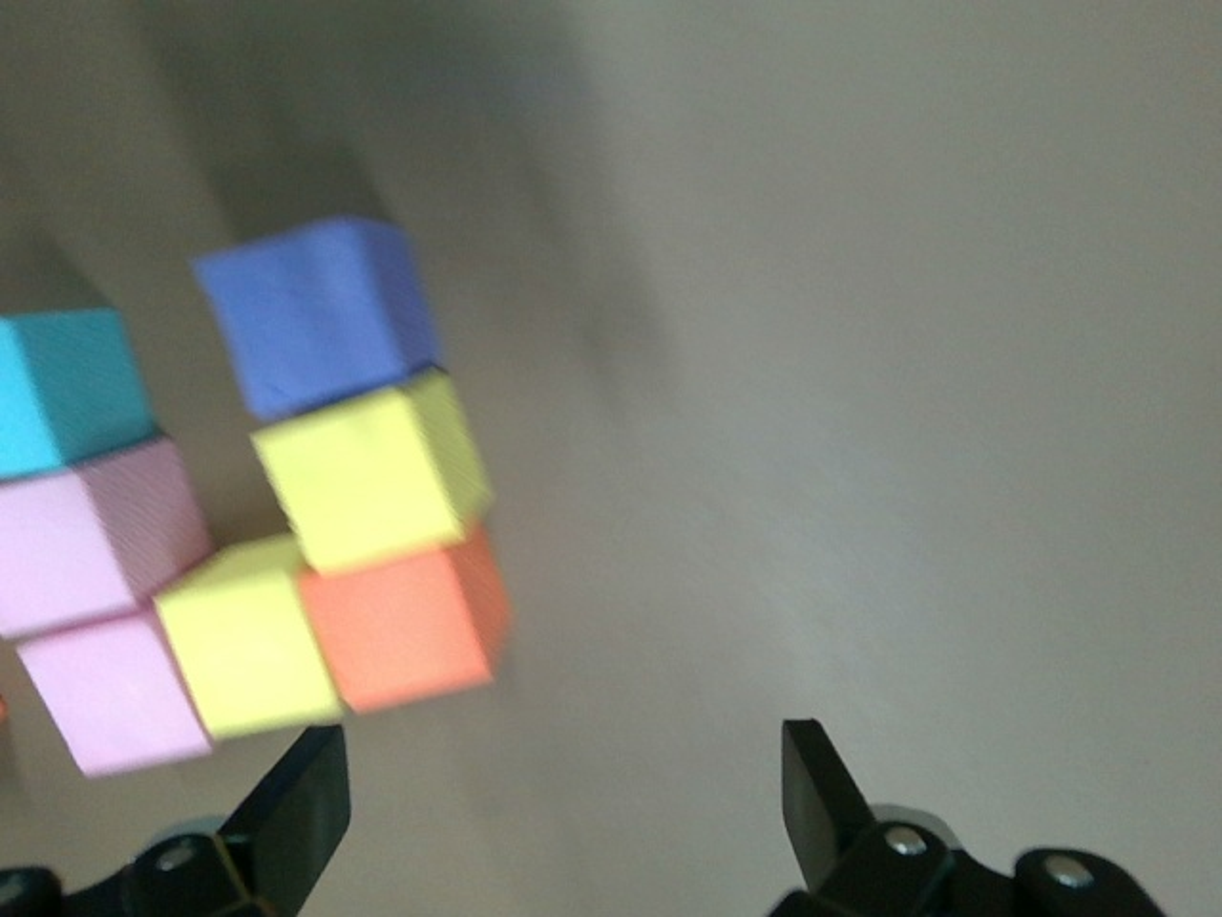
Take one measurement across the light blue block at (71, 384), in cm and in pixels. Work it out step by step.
Physical size ≈ 6.3 cm
Opposite edges: (65, 312), (79, 461)
Size in the image = sqrt((79 - 65)^2 + (461 - 312)^2) = 150 px
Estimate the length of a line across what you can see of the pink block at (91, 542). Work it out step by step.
Physical size ≈ 6.2 cm
Opposite edges: (70, 470), (113, 615)
Size in the image = sqrt((113 - 70)^2 + (615 - 470)^2) = 151 px
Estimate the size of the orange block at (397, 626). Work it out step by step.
Physical size ≈ 8.7 cm
Opposite edges: (320, 647), (507, 599)
Size in the image = sqrt((507 - 320)^2 + (647 - 599)^2) = 193 px
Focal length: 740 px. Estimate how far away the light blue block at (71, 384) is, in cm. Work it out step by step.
Depth = focal length * physical size / size in the image = 740 * 6.3 / 150 = 31.1 cm
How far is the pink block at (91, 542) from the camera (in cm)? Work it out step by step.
Depth = focal length * physical size / size in the image = 740 * 6.2 / 151 = 30.4 cm
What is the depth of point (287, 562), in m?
0.313
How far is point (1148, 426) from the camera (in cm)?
33.1
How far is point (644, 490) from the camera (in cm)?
34.5
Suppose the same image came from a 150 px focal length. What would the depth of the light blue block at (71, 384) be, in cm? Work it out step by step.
Depth = focal length * physical size / size in the image = 150 * 6.3 / 150 = 6.3 cm
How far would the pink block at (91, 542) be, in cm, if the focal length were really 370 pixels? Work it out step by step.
Depth = focal length * physical size / size in the image = 370 * 6.2 / 151 = 15.2 cm
